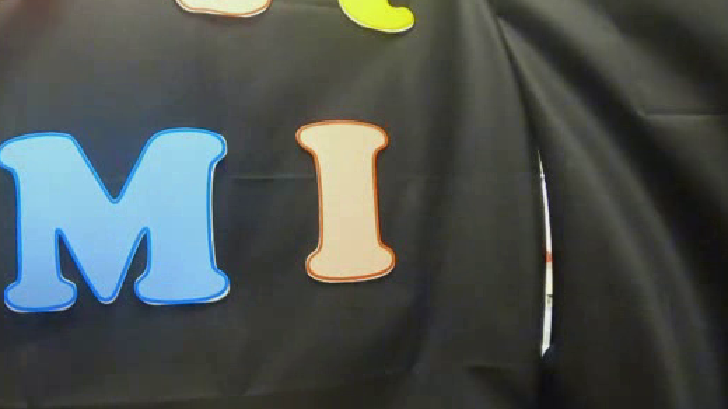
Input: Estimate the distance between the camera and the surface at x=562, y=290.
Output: I'd estimate 0.808 m.
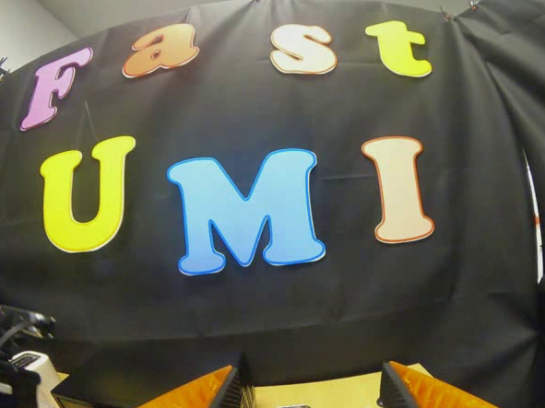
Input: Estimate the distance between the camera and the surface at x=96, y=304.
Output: I'd estimate 0.614 m.
